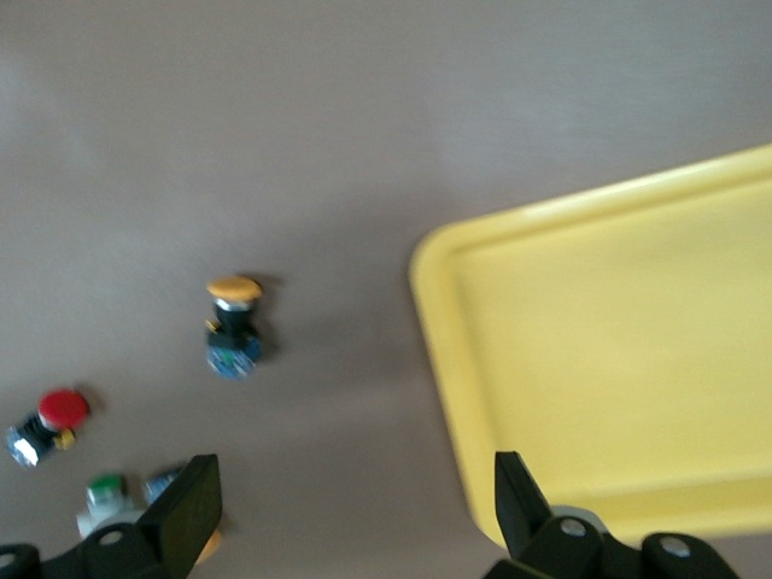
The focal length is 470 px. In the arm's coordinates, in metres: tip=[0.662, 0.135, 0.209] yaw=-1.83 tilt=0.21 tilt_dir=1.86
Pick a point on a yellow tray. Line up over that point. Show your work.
Yellow tray: pixel (596, 322)
Going straight down, the gripper lands at: (418, 314)
Offset right in the picture: about 0.130 m
Offset up in the picture: about -0.007 m
Picture right, in the arm's axes = (cos(yaw), sin(yaw)) = (cos(-1.83), sin(-1.83)) = (-0.256, -0.967)
Picture up, in the arm's axes = (-sin(yaw), cos(yaw)) = (0.967, -0.256)
Move = offset right * picture right + offset up * picture up = 0.130 * (-0.256, -0.967) + (-0.007) * (0.967, -0.256) = (-0.040, -0.124) m
New position = tip + move = (0.662, 0.135) + (-0.040, -0.124) = (0.622, 0.011) m
Distance to move = sqrt((-0.040)^2 + (-0.124)^2) = 0.130 m
Already lined up (within 0.02 m)? 0.130 >= 0.02, so no
